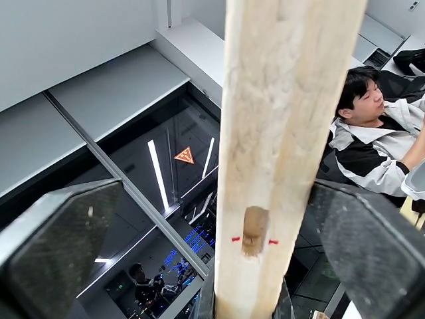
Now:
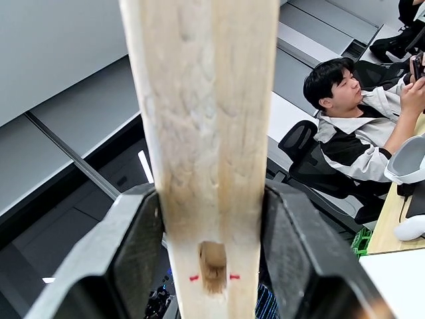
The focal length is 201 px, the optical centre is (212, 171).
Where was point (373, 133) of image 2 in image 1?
[391, 146]
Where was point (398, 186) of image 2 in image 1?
[414, 201]
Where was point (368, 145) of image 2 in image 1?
[385, 157]
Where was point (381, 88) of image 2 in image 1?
[404, 100]
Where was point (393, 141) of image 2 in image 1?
[411, 156]
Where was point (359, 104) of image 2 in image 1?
[380, 115]
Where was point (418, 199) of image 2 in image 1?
out of view
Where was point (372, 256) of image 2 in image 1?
hidden
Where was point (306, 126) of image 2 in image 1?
hidden
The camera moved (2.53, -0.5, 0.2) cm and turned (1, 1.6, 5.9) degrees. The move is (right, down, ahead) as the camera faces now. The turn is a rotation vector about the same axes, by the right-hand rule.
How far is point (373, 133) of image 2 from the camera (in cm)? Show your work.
Same point in image 1: (391, 146)
Lens distortion: small
Corrected for the turn = (391, 146) rotated by (-1, -1.6, -5.9) degrees = (378, 133)
Parallax in x = 378 - 373 = 5 px, too small to triangulate
Depth ≈ 88.0 cm
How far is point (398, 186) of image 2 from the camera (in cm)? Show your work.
Same point in image 1: (414, 201)
Lens distortion: small
Corrected for the turn = (414, 201) rotated by (-1, -1.6, -5.9) degrees = (405, 184)
Parallax in x = 405 - 398 = 7 px, too small to triangulate
Depth ≈ 61.0 cm
